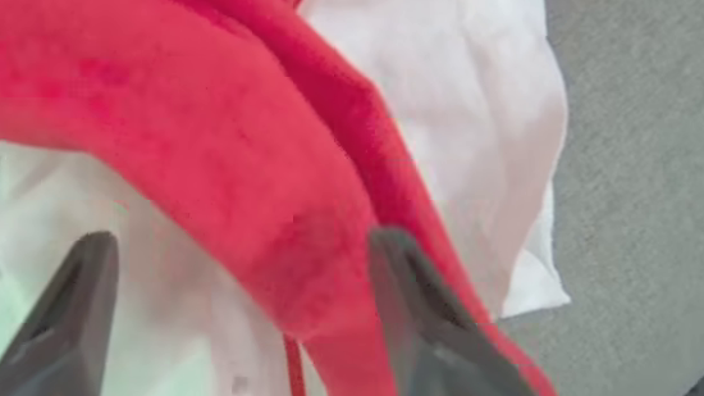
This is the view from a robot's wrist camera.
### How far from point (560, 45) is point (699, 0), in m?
0.051 m

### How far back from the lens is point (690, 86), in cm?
22.2 cm

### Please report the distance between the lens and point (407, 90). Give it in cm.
17.8 cm

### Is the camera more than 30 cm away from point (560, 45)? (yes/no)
No

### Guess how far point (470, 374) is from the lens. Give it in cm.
7.7 cm

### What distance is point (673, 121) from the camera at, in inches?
8.8 in

